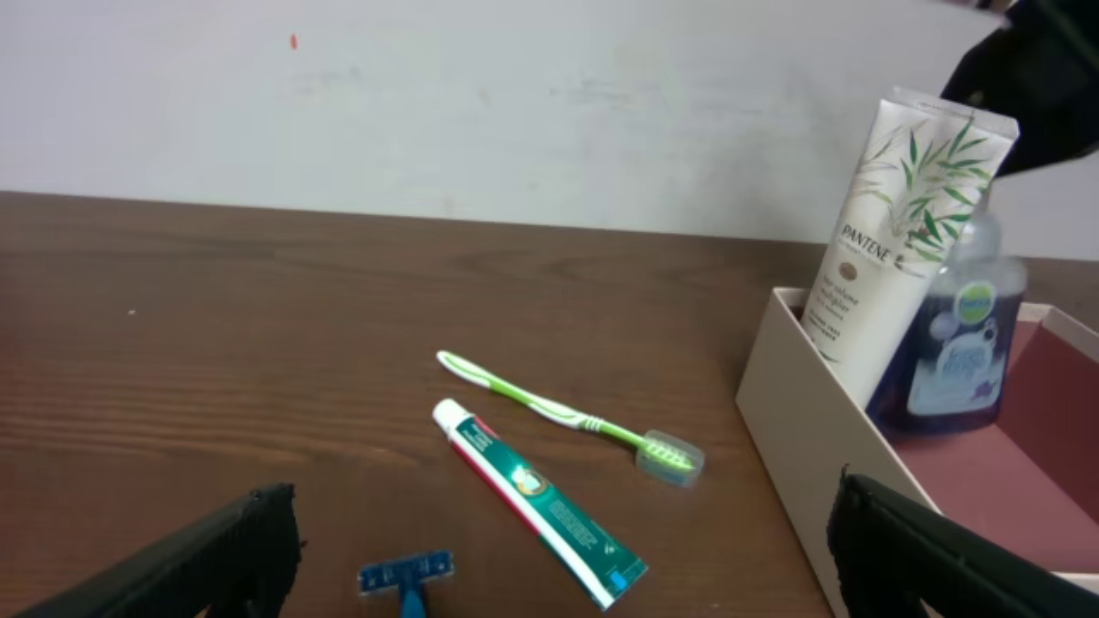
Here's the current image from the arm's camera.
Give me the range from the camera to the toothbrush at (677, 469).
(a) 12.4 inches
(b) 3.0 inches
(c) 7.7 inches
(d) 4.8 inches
a
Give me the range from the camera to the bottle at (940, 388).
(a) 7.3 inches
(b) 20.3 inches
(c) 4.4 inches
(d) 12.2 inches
d
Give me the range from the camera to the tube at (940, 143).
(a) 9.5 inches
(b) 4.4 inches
a
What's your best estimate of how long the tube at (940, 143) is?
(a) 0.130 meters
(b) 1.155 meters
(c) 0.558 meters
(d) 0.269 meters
a
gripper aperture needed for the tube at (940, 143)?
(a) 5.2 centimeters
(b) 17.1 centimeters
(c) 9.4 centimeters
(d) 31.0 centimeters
a
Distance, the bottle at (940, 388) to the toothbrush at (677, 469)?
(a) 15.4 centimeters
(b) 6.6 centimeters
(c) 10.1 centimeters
a
